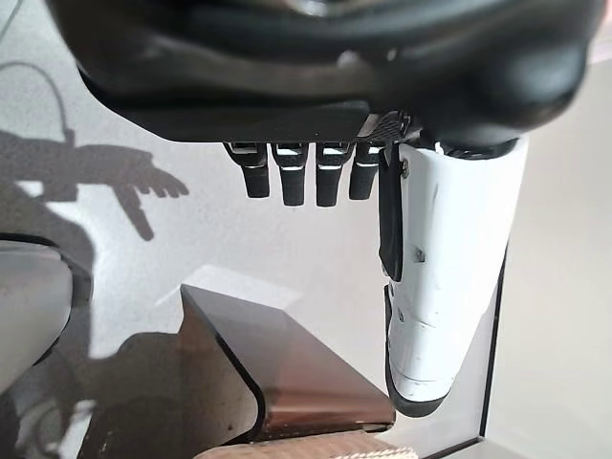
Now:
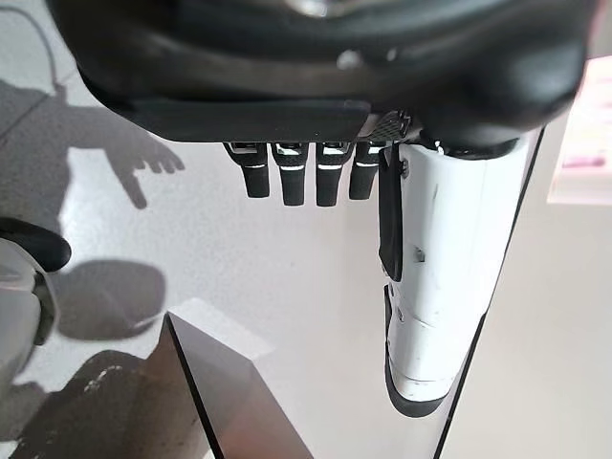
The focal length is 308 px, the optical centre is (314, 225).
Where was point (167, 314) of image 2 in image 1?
[183, 286]
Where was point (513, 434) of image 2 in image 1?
[560, 314]
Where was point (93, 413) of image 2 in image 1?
[144, 393]
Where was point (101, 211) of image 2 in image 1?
[75, 201]
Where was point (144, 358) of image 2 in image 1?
[175, 332]
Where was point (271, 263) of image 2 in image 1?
[272, 212]
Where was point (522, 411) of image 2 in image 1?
[565, 290]
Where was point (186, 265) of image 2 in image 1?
[185, 234]
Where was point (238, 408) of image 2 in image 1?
[273, 350]
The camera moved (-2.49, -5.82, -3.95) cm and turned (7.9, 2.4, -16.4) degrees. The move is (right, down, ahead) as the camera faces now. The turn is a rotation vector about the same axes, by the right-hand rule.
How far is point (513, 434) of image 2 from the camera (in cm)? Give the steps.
Match in image 1: (560, 314)
Lens distortion: small
Corrected for the turn = (560, 314) rotated by (-7.9, -2.4, 16.4) degrees = (513, 426)
Parallax in y = 426 − 434 = -8 px, too small to triangulate
Depth by eye ≈ 120.7 cm
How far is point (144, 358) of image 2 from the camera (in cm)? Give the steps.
Match in image 1: (175, 332)
Lens distortion: small
Corrected for the turn = (175, 332) rotated by (-7.9, -2.4, 16.4) degrees = (119, 335)
Parallax in x = 119 − 144 = -25 px
Pixels from centre = 119 − 314 = -195 px
Depth = (focal length × move right − pixels from centre × move ahead) ÷ parallax = (308 × (-2.49) − (-195) × (-3.95)) ÷ (-25) = (-766.92 − 770.25) ÷ (-25) = -1537.17 ÷ (-25) = 61.5 cm
